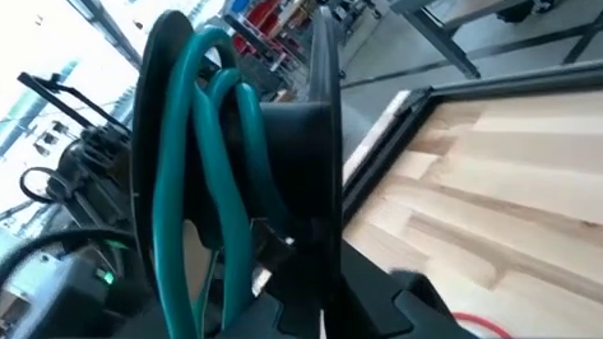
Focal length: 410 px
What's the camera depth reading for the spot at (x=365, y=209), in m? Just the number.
0.66
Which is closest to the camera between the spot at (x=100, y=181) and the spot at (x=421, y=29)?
spot at (x=100, y=181)
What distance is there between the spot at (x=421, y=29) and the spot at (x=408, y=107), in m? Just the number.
1.53
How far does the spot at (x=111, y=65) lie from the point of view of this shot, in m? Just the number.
4.53
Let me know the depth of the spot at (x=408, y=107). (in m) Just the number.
0.73
